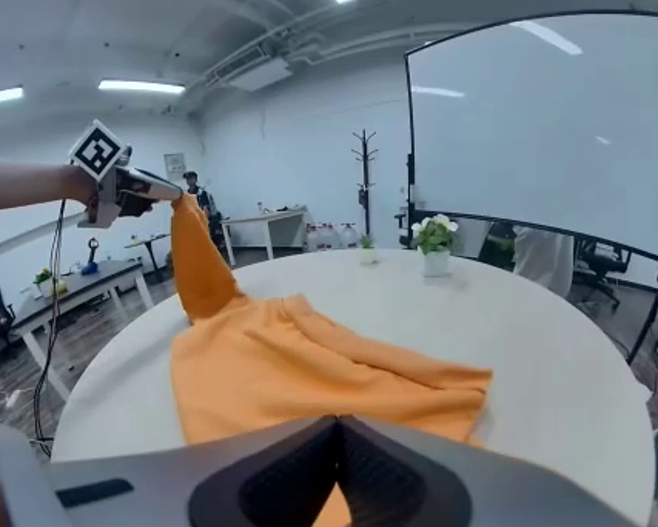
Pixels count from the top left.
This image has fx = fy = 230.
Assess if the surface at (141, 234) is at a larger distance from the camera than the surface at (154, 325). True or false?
True
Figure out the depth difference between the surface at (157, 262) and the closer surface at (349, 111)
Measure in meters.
Approximately 0.84 meters
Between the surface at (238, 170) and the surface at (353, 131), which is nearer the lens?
The surface at (353, 131)
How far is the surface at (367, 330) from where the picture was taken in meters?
Approximately 0.35 meters
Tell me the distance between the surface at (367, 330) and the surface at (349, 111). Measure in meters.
Approximately 3.50 meters
